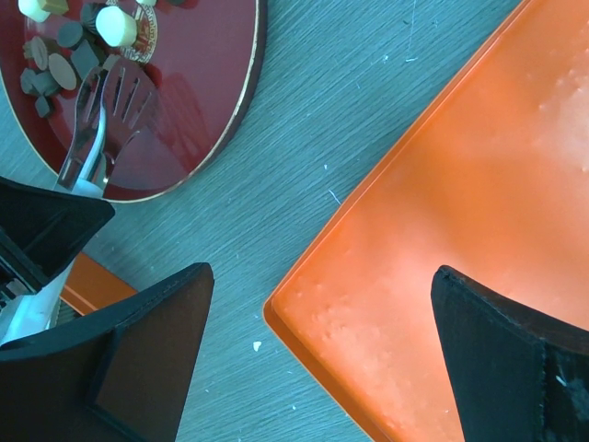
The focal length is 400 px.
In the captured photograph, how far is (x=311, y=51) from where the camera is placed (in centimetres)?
29.4

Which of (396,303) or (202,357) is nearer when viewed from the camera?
(396,303)

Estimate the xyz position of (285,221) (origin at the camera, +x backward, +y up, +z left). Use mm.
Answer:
(-325, -1, 6)

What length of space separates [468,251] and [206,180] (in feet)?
0.732

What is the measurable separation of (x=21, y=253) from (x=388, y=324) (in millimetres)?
241

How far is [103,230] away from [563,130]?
0.414 meters

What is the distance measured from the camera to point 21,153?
1.526 feet

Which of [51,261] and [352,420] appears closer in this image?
[51,261]

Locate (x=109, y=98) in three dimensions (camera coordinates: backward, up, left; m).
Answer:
(-0.318, 0.094, 0.141)

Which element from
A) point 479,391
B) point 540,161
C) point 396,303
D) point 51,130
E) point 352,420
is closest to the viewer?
point 479,391

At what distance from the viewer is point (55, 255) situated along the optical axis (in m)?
0.263

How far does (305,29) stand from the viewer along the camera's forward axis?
0.294m

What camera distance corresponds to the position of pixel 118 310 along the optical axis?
0.332ft

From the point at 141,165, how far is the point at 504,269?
322mm

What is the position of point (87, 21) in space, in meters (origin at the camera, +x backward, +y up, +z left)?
(-0.362, 0.174, 0.179)

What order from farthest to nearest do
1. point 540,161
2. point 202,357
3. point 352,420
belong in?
point 202,357 > point 352,420 > point 540,161

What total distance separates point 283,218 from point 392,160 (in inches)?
3.93

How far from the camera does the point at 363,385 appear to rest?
314mm

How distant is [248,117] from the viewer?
0.327 m

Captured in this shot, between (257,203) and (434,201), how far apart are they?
14.4 cm

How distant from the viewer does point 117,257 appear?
1.380ft

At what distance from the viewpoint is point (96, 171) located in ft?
1.009
